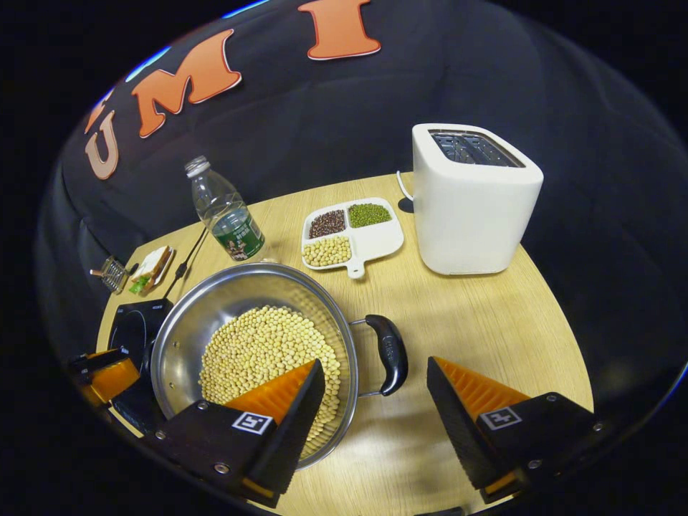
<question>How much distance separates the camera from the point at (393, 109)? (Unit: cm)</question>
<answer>Estimated at 40.6 cm.</answer>
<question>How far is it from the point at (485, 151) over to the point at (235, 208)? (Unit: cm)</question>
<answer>Roughly 31.1 cm in a straight line.</answer>
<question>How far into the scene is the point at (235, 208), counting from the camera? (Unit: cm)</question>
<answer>That's 25.1 cm.</answer>
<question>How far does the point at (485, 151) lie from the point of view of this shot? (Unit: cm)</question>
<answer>It's roughly 20.7 cm from the lens.</answer>
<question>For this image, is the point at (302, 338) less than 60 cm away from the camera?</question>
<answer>yep</answer>
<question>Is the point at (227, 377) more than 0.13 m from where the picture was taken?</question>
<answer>yep</answer>
